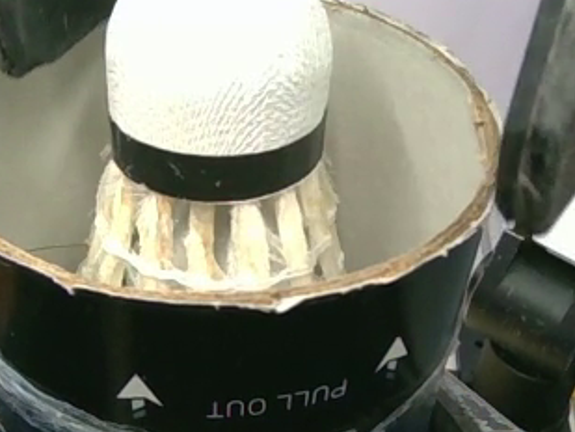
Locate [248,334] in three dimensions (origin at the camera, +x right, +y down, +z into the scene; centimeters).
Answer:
(-0.3, 1.0, 7.0)

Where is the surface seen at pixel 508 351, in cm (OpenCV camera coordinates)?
(12.7, 7.8, 46.0)

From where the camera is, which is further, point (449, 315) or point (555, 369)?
point (555, 369)

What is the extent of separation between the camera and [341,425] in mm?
83

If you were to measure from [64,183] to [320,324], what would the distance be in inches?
2.17

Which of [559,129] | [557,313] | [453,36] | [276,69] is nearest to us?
[559,129]

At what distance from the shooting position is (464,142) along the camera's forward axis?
0.326 ft

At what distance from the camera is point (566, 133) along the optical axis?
0.064m

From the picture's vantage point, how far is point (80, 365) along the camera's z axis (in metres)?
0.074

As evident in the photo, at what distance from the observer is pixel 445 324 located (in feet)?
0.283

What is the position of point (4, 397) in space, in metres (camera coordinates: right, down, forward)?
(-0.030, 0.019, 0.084)

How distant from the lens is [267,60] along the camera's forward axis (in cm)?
8.4

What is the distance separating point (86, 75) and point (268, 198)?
38 millimetres

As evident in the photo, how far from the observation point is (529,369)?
1.515 ft

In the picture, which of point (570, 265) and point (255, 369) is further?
point (570, 265)

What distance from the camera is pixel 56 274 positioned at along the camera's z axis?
0.227ft

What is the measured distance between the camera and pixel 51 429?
0.082m

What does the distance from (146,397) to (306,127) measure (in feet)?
0.113

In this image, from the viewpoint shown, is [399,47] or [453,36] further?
[453,36]

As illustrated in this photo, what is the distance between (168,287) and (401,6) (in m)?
0.633

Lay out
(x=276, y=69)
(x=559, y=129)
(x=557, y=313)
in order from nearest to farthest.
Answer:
(x=559, y=129) < (x=276, y=69) < (x=557, y=313)

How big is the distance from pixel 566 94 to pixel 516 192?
10 millimetres

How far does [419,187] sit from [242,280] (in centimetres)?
3.1
